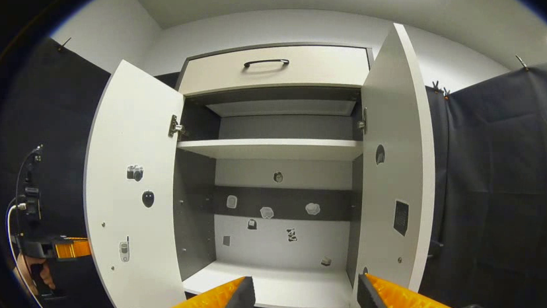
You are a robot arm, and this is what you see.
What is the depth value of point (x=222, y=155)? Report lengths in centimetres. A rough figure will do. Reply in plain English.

Its depth is about 66 cm.

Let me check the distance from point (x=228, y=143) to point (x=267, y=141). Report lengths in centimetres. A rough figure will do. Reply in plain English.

approx 9 cm

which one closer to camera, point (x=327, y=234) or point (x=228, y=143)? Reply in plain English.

It's point (x=228, y=143).

